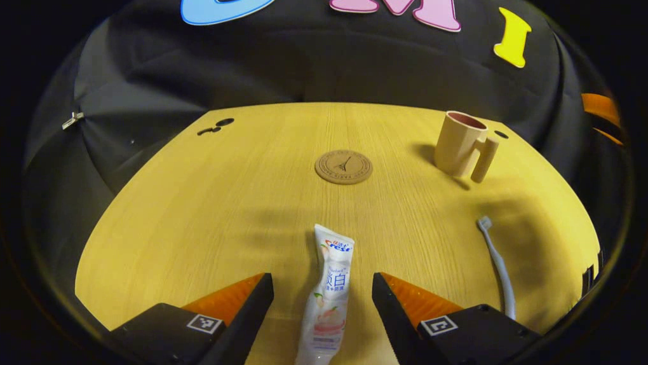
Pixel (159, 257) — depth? approx. 17.9 centimetres
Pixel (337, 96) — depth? approx. 53.9 centimetres
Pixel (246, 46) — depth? approx. 39.1 centimetres
